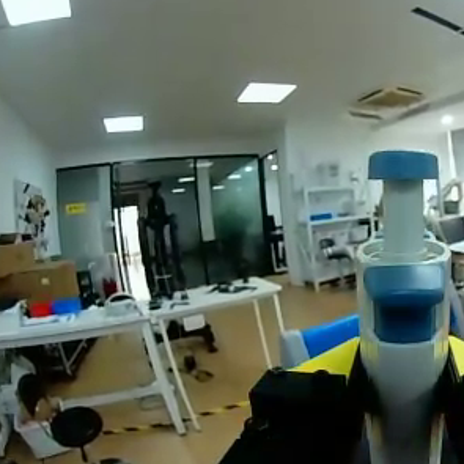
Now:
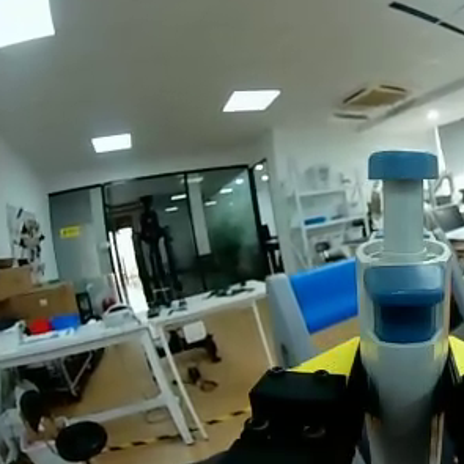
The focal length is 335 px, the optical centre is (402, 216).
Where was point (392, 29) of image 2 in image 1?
[412, 33]
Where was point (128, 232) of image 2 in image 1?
[133, 211]
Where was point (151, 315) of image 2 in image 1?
[153, 307]
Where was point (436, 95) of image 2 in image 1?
[452, 101]
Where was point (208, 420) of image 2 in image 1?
[202, 411]
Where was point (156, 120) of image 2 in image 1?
[169, 106]
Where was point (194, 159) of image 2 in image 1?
[205, 145]
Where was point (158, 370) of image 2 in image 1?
[154, 356]
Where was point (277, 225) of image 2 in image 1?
[283, 217]
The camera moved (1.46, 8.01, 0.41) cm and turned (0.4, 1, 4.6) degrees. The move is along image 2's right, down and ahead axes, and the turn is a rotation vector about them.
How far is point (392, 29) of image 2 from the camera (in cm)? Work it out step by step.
Same point in image 1: (412, 33)
Lens distortion: too large to triangulate
Estimated depth ≈ 265.1 cm
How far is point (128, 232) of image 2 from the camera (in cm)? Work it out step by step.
Same point in image 1: (133, 211)
Lens distortion: too large to triangulate
Estimated depth ≈ 412.1 cm
